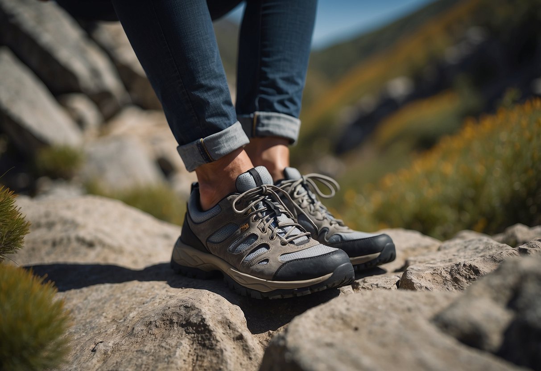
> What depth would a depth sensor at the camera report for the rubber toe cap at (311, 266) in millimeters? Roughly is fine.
591 mm
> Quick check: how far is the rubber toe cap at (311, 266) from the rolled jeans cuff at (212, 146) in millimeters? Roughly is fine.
222 mm
